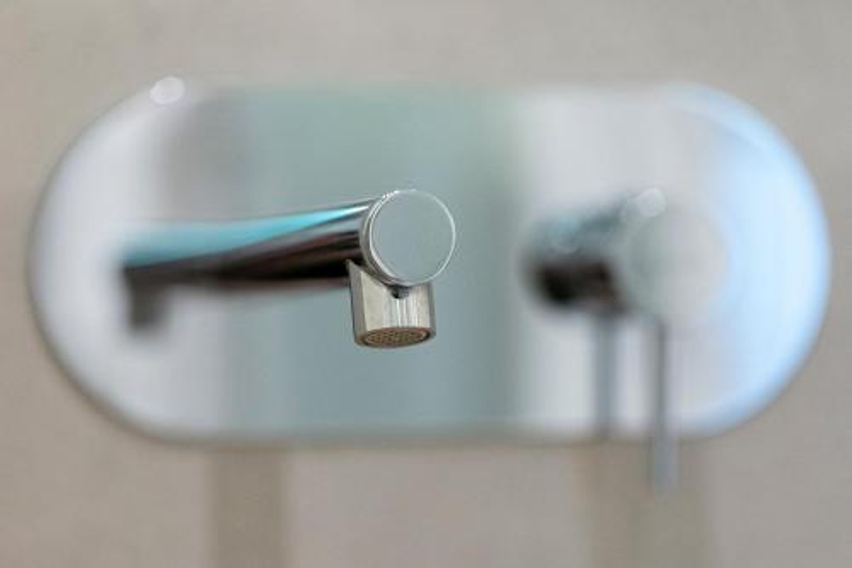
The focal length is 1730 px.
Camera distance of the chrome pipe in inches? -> 18.0 inches
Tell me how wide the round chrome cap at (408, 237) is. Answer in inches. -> 1.0 inches
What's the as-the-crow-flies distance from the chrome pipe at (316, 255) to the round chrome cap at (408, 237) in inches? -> 1.3 inches
